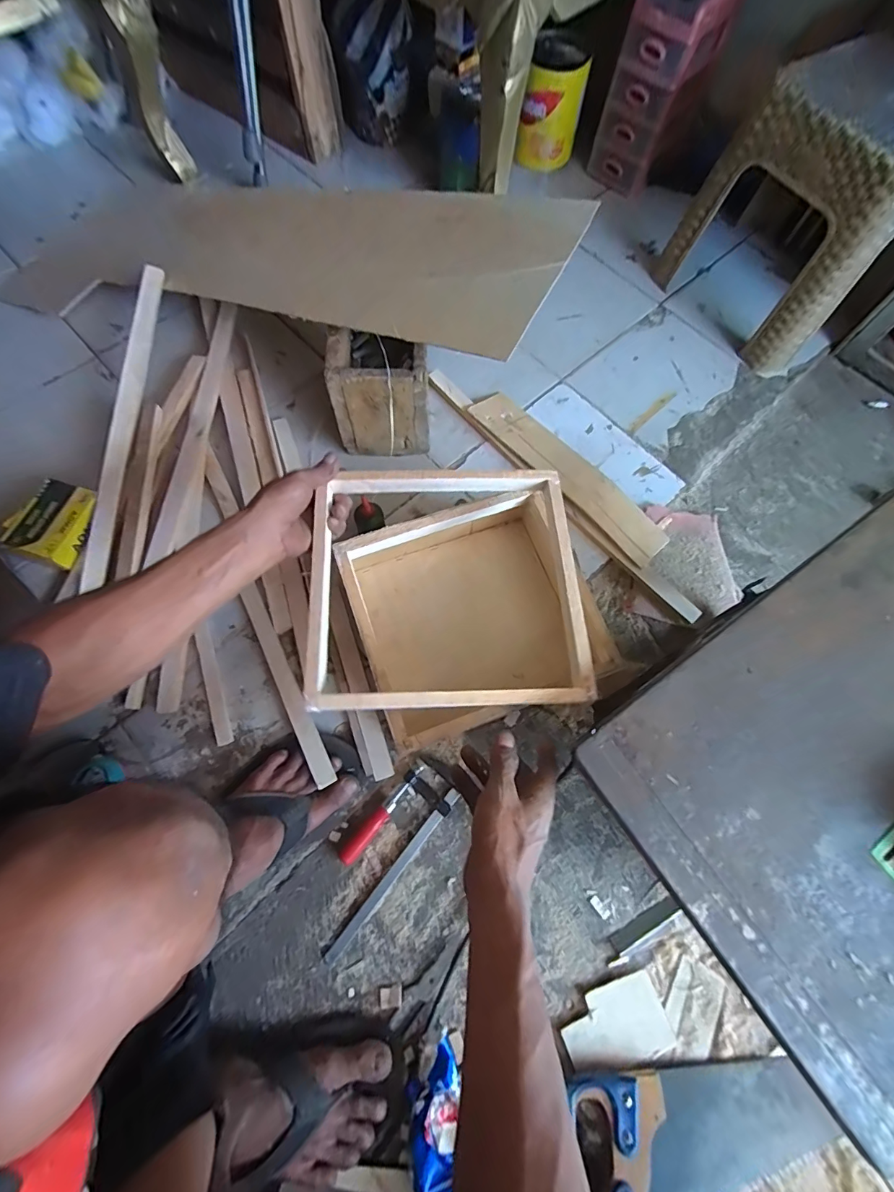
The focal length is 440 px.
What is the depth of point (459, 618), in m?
0.534
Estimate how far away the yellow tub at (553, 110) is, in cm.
96.7
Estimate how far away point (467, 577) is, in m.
0.456
